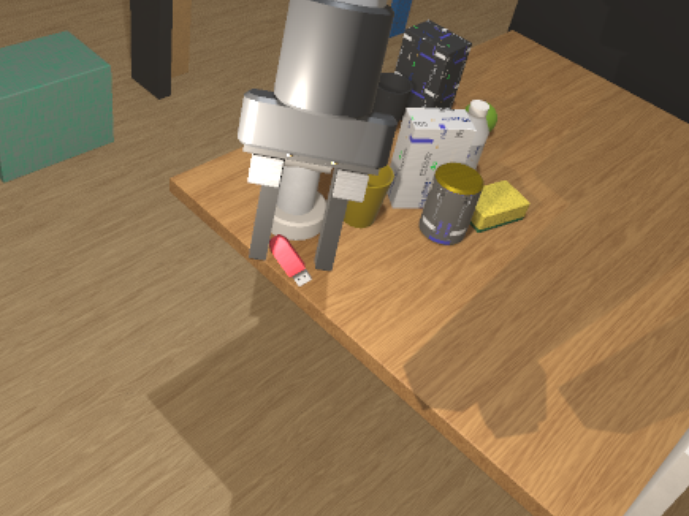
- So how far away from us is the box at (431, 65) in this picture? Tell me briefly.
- The depth is 1.285 meters.
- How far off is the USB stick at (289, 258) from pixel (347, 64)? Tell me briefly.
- approx 0.169 meters
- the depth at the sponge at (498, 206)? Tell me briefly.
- Maybe 1.192 meters.
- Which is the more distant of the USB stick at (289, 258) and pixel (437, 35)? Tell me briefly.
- pixel (437, 35)
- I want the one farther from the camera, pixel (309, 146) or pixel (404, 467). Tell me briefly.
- Pixel (404, 467) lies farther out.
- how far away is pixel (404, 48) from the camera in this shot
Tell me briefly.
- I'd say 1.307 meters.
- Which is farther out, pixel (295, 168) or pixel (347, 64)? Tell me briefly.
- Pixel (295, 168) lies farther out.
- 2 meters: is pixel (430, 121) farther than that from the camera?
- no
